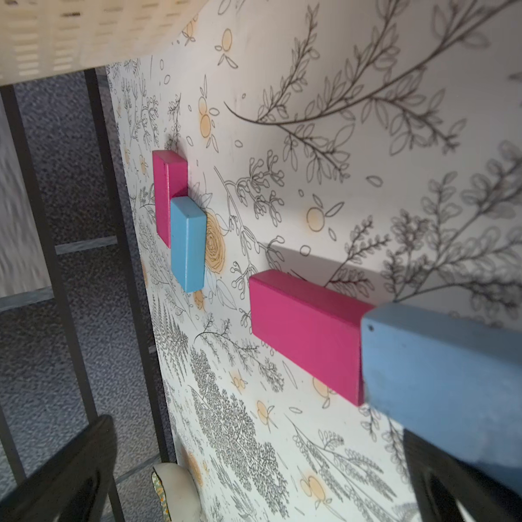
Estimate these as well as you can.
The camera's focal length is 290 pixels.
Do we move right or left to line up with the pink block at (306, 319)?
Going by the photo, right.
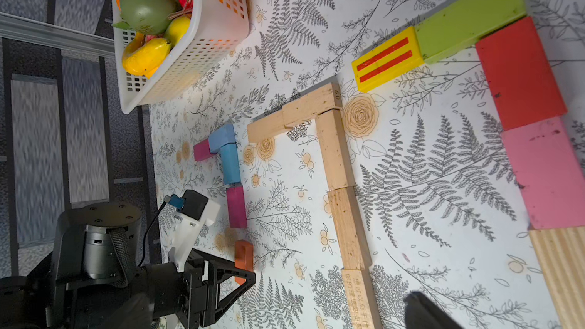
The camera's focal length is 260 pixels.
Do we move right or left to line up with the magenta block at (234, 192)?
Going by the photo, left.
